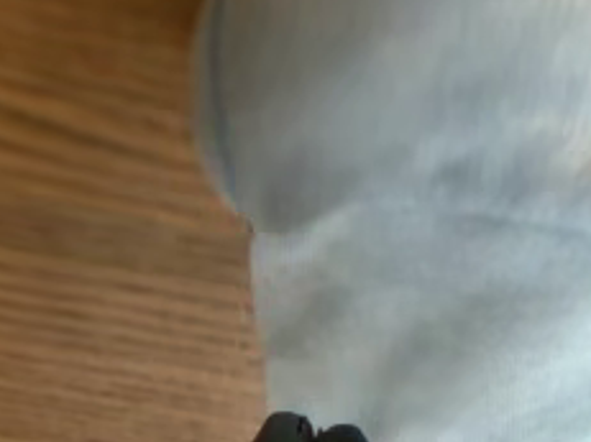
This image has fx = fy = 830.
How far away from the viewer does point (x=277, y=302) sit, in inches? Number only.
Answer: 5.5
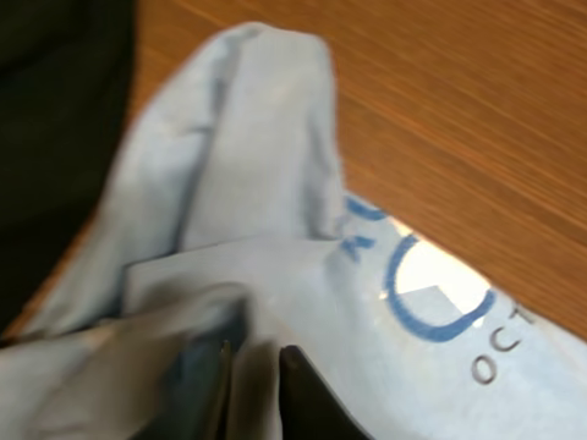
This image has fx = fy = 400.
How far away from the viewer does point (x=27, y=397) sit, in inches? Number only.
Answer: 5.9
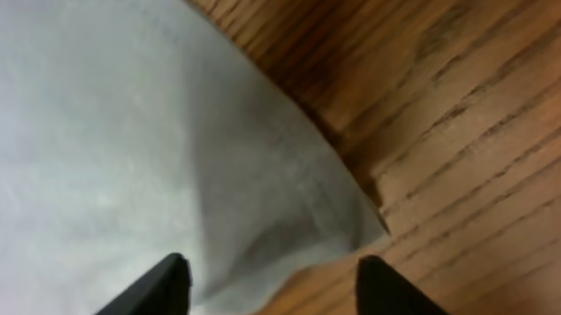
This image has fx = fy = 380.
How far away from the viewer does point (x=417, y=292) sit, in inches? Number only.
Answer: 2.9
